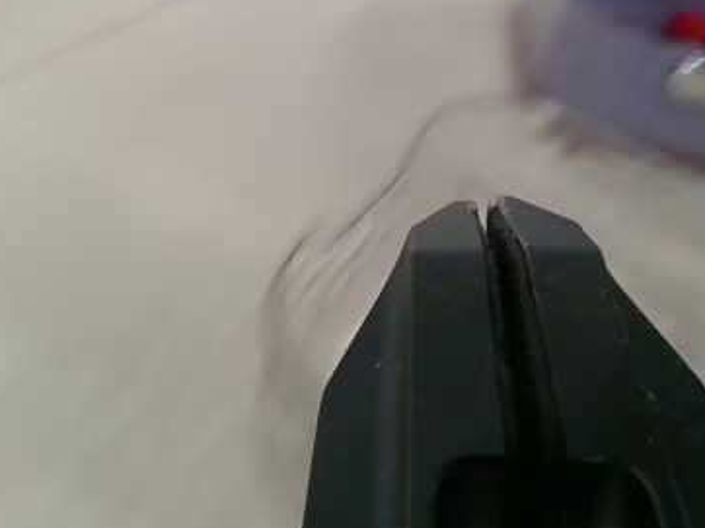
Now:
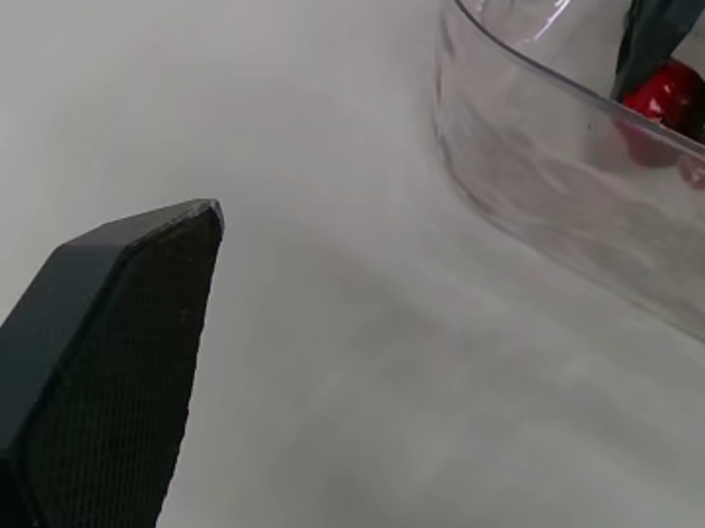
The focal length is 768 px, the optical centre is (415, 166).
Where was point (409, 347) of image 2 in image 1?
out of view
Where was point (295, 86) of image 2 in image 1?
[123, 358]
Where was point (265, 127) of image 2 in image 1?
[85, 403]
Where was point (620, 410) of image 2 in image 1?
out of view
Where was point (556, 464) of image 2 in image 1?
out of view
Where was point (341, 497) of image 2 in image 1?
out of view
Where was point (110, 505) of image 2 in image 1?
on the gripper
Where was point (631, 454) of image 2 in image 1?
out of view
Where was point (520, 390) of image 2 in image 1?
out of view
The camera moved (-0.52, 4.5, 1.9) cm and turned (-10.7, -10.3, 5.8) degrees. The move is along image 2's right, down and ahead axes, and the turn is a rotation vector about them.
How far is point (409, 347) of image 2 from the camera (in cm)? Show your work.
In image 1: out of view, so can't triangulate
Depth: about 19.2 cm
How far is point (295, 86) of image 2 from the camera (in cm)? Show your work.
In image 1: (123, 358)
Lens distortion: small
Without the rotation = (123, 358) rotated by (10.7, 10.3, -5.8) degrees = (291, 225)
Shift in y = 225 - 86 = 139 px
Pixels from centre = 225 - 166 = 59 px
Depth = (focal length * move down - pixels from centre * move ahead) / shift = (768 * 4.5 - 59 * 1.9) / 139 = (3456 - 112.1) / 139 = 3343.9 / 139 = 24.1 cm
